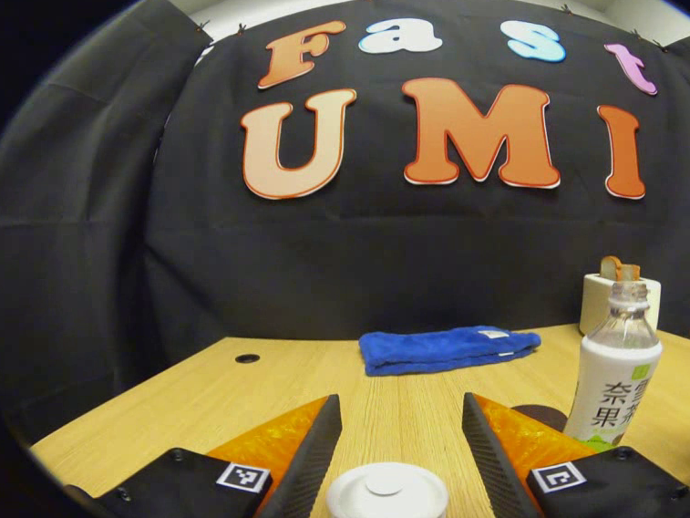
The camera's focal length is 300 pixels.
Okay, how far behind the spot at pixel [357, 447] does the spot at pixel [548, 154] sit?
around 247 mm
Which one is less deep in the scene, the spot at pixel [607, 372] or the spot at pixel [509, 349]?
the spot at pixel [607, 372]
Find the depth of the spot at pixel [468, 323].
around 637 mm
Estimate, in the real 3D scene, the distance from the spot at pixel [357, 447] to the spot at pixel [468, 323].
around 456 mm
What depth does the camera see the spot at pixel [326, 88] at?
around 703 mm
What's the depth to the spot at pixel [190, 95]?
around 791 mm
